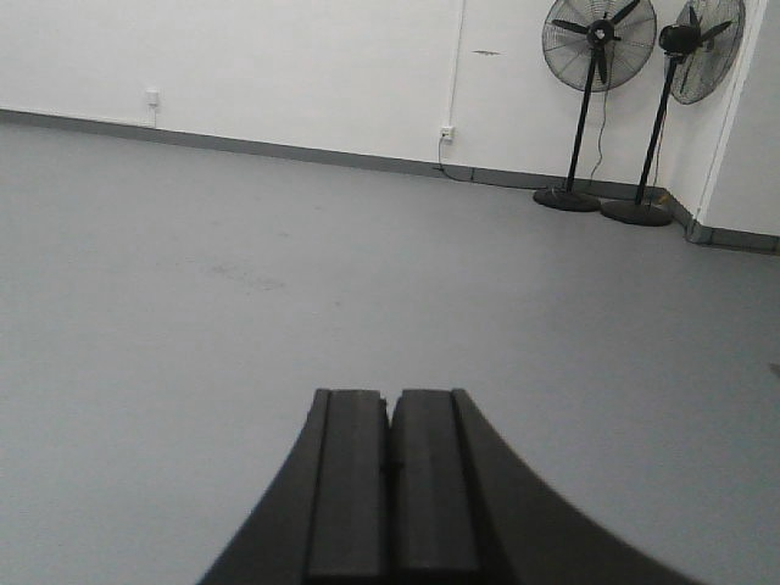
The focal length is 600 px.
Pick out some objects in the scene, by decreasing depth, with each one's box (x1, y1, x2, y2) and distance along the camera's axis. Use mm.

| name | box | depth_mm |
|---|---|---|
| white wall socket | [145, 88, 160, 108] | 4220 |
| white wall socket | [440, 126, 455, 141] | 3911 |
| black pedestal fan | [534, 0, 657, 212] | 3456 |
| black pedestal fan | [601, 0, 745, 227] | 3188 |

